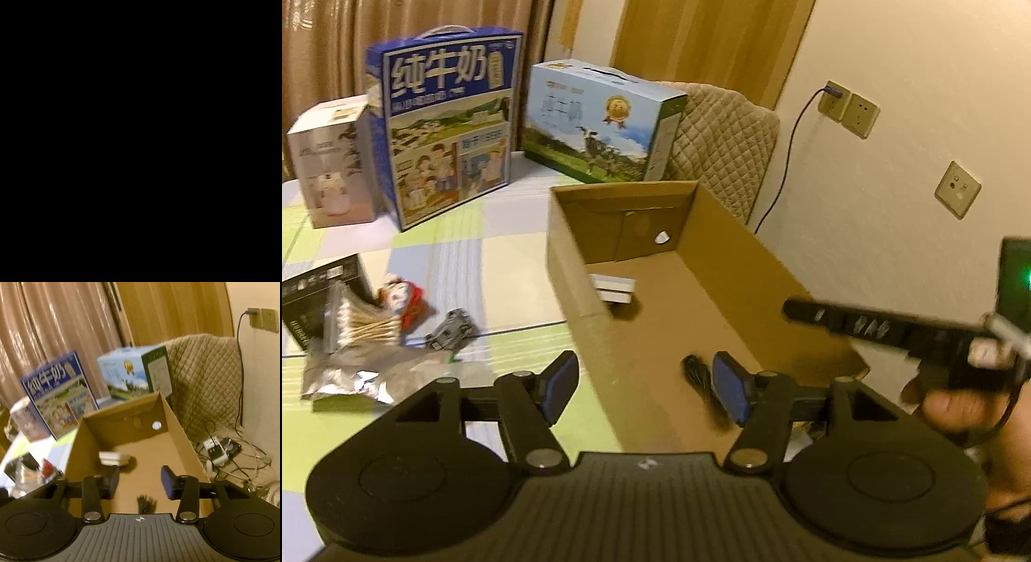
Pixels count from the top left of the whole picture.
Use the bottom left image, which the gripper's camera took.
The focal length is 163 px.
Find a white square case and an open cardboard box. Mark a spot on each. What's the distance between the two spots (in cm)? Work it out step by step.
White square case: pixel (114, 458), depth ≈ 36.3 cm
Open cardboard box: pixel (181, 432), depth ≈ 27.4 cm
Gap in the image plane ≈ 14.4 cm
Depth gap = 36.3 - 27.4 = 8.9 cm
Total distance = √(gap in the image plane² + depth gap²) = √(14.4² + 8.9²) = 16.9 cm
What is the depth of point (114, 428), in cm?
43.4
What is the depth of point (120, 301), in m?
0.52
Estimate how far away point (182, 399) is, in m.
0.71
